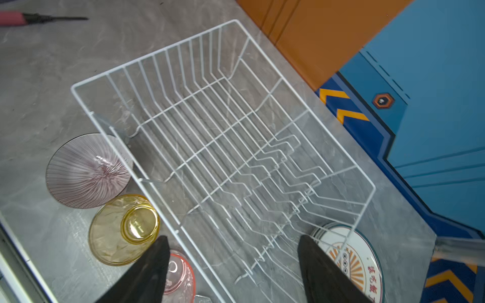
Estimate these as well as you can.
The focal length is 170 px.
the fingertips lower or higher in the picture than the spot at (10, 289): higher
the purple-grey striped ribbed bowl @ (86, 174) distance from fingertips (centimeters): 35
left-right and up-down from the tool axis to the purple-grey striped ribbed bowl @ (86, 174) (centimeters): 27 left, 9 down
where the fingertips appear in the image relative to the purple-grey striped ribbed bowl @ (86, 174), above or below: below
